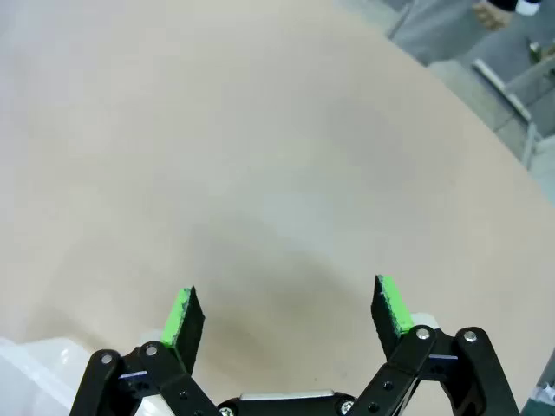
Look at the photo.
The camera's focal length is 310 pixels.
| the surface at (x=526, y=178) depth from viewpoint | 0.29 m |
| Euclidean distance the surface at (x=502, y=181) to the surface at (x=400, y=196) | 0.14 m |
| the surface at (x=487, y=352) z-depth | 0.08 m |
